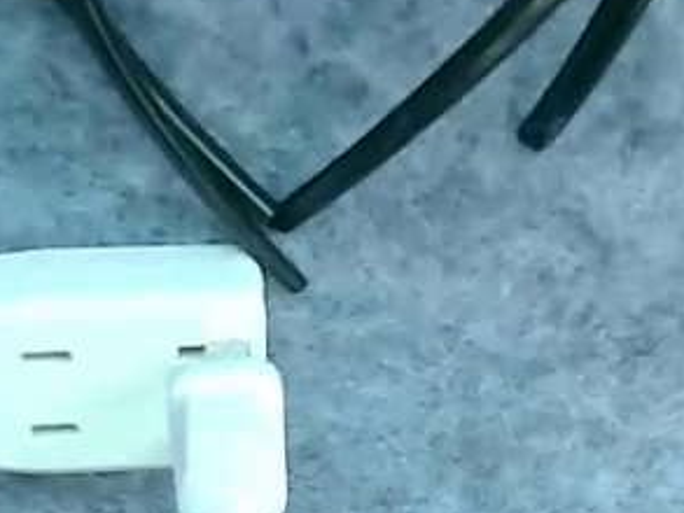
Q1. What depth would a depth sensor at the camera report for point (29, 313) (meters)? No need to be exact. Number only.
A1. 0.14

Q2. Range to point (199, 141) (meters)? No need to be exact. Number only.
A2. 0.15

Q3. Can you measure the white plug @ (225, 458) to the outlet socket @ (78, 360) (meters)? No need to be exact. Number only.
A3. 0.03

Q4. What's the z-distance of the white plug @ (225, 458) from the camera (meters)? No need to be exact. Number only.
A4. 0.13

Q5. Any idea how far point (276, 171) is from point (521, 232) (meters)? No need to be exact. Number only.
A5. 0.04

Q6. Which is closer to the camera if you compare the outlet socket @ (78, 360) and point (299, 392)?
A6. outlet socket @ (78, 360)

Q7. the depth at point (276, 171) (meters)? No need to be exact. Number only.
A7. 0.16

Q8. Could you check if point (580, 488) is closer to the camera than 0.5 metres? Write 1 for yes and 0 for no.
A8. 1

